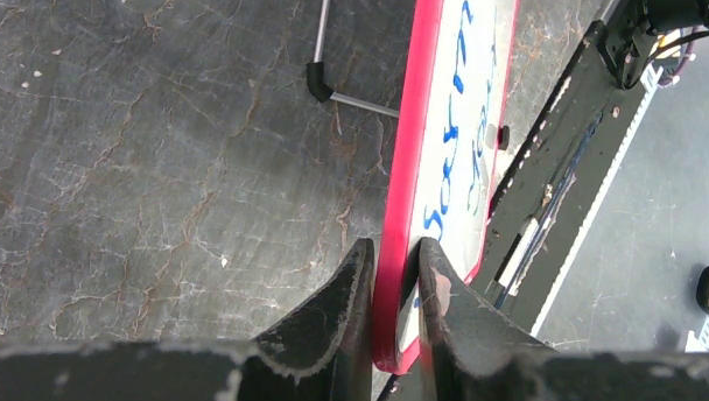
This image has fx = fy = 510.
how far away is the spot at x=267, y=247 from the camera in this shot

0.317 m

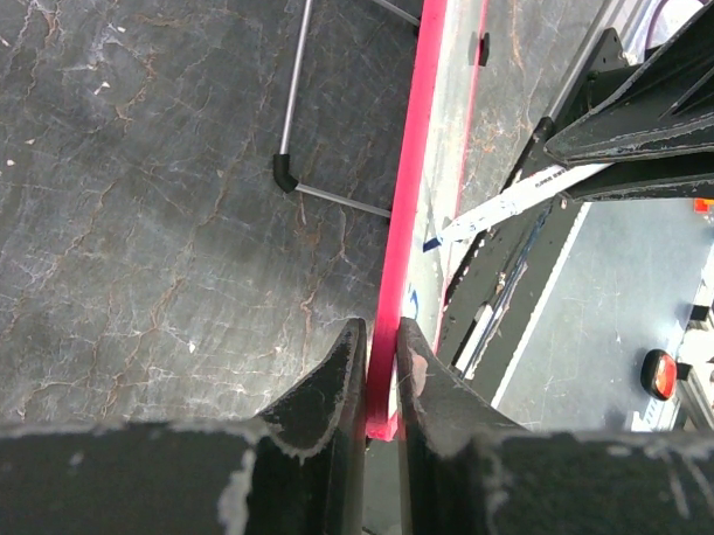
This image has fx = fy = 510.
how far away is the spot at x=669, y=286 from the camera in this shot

0.750 m

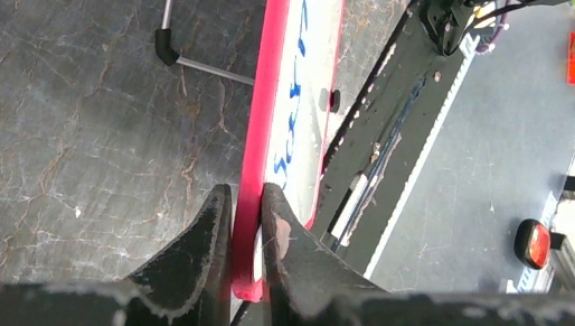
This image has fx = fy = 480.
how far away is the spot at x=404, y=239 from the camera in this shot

0.545 m

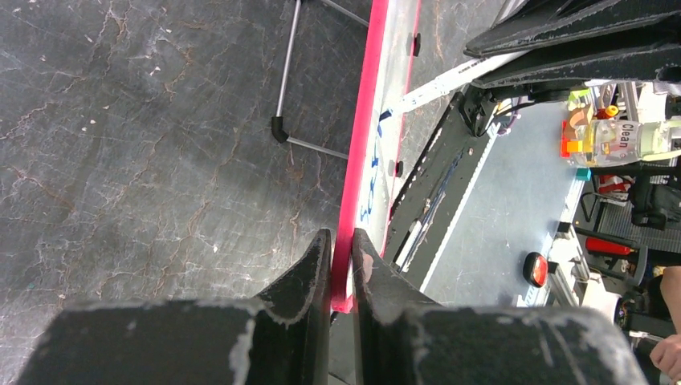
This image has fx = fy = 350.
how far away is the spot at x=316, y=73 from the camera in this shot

0.358 m

